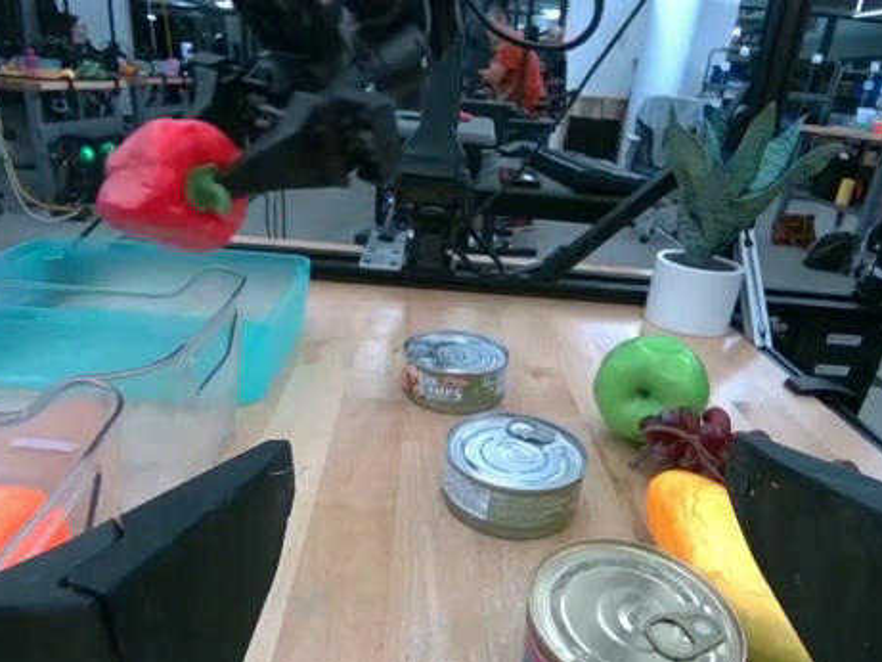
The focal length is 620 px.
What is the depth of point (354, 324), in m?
0.64
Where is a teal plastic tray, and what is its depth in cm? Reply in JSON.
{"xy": [8, 337], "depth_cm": 43.3}
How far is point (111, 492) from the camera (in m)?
0.24
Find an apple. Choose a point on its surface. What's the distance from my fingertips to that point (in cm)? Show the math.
Where the fingertips would meet: pixel (510, 459), depth ≈ 11.0 cm
Apple: pixel (649, 379), depth ≈ 44.0 cm
Ahead = object depth − fingertip depth = 44.0 − 11.0 = 33.0 cm
Right of the fingertips ≈ 13.0 cm
Down from the fingertips ≈ 0.1 cm
Distance = √(ahead² + right² + down²) = √(33.0² + 13.0² + 0.1²) = 35.5 cm
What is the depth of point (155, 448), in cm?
31.3
